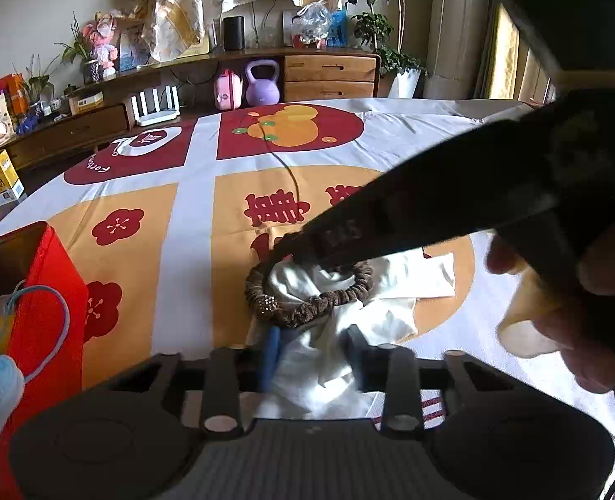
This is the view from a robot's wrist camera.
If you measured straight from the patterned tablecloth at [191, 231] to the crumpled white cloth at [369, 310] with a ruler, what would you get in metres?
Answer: 0.15 m
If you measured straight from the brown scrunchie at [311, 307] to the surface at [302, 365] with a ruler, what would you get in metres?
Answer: 0.03 m
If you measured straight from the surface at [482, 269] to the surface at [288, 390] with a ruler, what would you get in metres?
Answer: 0.17 m
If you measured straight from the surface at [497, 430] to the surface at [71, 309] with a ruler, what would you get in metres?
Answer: 0.22 m
